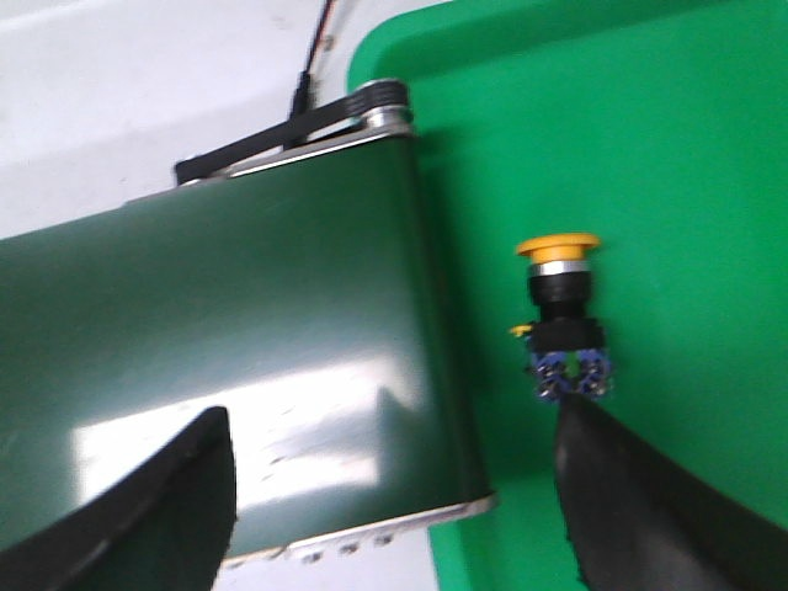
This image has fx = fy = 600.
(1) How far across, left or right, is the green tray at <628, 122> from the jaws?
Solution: right by 12.0 centimeters
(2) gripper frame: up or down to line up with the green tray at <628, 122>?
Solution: up
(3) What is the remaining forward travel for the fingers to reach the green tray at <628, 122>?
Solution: 23.1 centimeters
